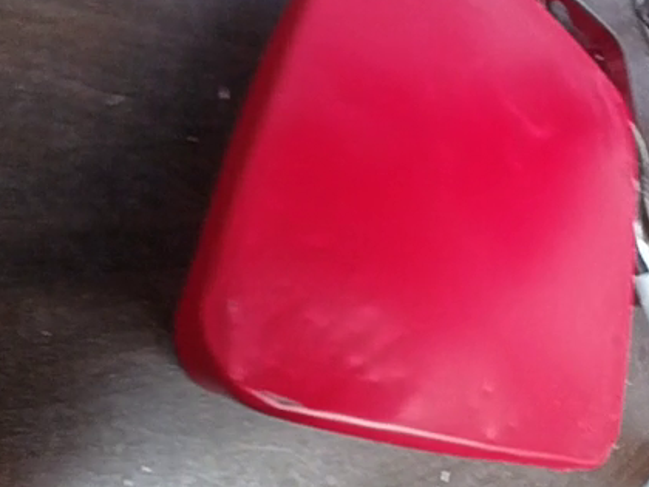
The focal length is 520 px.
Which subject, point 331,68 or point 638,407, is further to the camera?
point 638,407

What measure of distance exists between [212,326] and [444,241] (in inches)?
2.62

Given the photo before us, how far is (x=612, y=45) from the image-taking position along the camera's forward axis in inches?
15.23

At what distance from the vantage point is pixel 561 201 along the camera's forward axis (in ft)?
0.56

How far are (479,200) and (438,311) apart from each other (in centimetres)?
3.7

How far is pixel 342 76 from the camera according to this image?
12.4 centimetres

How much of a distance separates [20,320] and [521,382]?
0.15m

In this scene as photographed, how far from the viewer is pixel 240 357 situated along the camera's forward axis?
0.328 feet

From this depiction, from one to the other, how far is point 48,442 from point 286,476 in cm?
8.4

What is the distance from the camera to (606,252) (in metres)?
0.19

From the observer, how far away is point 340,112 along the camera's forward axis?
0.12 m

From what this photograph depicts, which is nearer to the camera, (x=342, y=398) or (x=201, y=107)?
(x=342, y=398)

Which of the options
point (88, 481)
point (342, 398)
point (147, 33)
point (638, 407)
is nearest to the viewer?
point (342, 398)

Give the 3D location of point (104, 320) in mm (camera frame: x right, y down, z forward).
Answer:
(-65, 22, 143)

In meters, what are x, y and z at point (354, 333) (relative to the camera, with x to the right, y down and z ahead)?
(0.007, 0.020, 0.115)

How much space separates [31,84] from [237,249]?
0.09 m

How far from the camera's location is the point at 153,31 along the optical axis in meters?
0.16

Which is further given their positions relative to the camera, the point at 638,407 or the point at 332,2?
the point at 638,407

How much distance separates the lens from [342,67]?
12.5cm

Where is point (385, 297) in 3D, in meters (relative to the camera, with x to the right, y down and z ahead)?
(0.014, 0.013, 0.121)

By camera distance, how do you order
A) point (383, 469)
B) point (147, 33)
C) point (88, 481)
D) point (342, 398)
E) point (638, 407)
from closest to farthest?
point (342, 398), point (88, 481), point (147, 33), point (383, 469), point (638, 407)

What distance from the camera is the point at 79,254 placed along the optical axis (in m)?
0.14

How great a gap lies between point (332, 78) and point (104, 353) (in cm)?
10.0
